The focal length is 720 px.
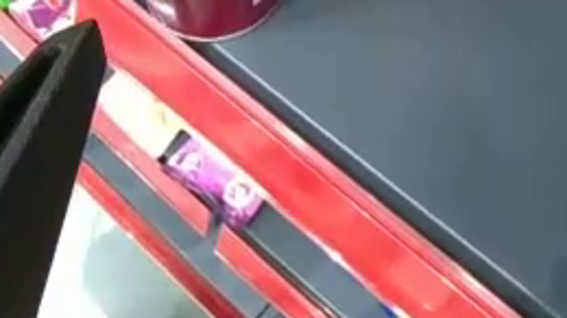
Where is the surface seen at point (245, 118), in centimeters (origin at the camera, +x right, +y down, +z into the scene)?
(-1.6, -1.8, 31.5)

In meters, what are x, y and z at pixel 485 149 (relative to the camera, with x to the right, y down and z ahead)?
(0.083, -0.004, 0.296)

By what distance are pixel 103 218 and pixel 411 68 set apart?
0.997 metres

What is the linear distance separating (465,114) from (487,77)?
0.071 feet

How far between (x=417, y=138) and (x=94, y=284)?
3.263ft

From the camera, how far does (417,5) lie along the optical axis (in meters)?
0.328

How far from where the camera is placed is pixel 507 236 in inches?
11.02

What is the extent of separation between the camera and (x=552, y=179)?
288mm

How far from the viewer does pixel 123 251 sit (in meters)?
1.211

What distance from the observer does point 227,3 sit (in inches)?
11.58

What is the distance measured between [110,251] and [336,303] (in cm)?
61.9

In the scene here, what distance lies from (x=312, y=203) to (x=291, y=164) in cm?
1.9

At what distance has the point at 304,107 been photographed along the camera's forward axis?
30.8 cm

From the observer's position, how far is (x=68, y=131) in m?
0.108

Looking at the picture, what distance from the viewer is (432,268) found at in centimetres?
28.3

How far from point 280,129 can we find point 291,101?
0.013 meters

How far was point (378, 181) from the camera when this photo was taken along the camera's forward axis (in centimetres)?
29.4

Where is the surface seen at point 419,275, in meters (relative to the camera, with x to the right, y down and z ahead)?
(0.053, 0.045, 0.286)
